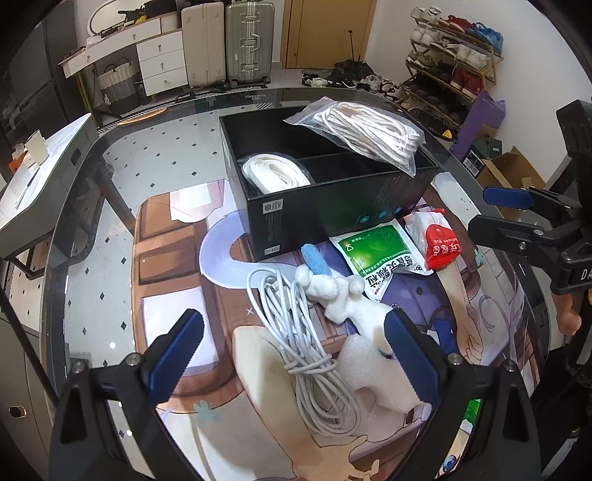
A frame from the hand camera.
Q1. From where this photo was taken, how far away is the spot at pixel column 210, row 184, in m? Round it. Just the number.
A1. 0.23

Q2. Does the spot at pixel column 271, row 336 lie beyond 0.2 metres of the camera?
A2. No.

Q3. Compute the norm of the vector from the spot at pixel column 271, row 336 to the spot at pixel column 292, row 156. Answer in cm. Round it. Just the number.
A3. 19

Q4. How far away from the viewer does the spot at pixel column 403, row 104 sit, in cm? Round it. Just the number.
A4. 144

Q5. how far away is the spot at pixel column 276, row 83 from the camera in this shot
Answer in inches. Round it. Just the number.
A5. 58

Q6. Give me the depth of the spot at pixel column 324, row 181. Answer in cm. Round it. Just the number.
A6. 24

